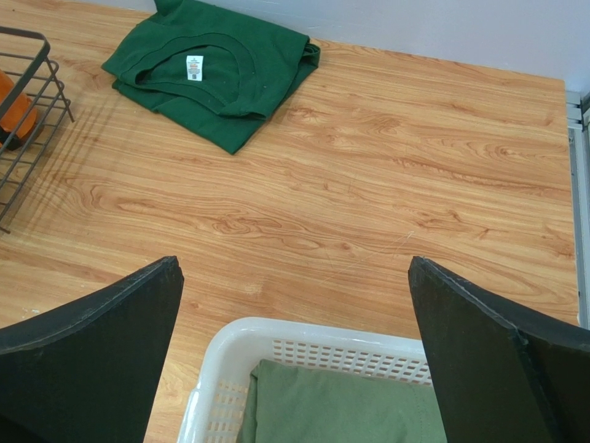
point x=307, y=376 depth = 0.35 metres
point x=377, y=158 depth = 0.52 metres
point x=489, y=129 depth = 0.53 metres
point x=407, y=163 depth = 0.51 metres
point x=527, y=384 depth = 0.07 metres
